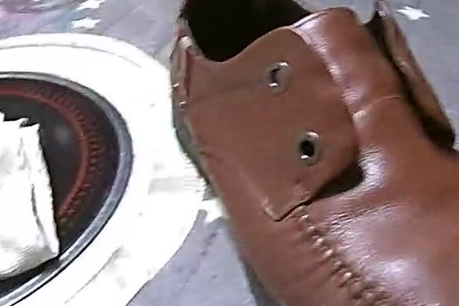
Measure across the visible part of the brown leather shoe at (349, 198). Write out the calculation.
Real size ≈ 9.5 cm
Endpoints: (244, 264), (454, 135)
Size in pixels = √((454 - 244)² + (264 - 135)²) = 246 px
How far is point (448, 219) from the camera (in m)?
0.210
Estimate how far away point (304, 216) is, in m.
0.221
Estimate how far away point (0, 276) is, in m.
0.264
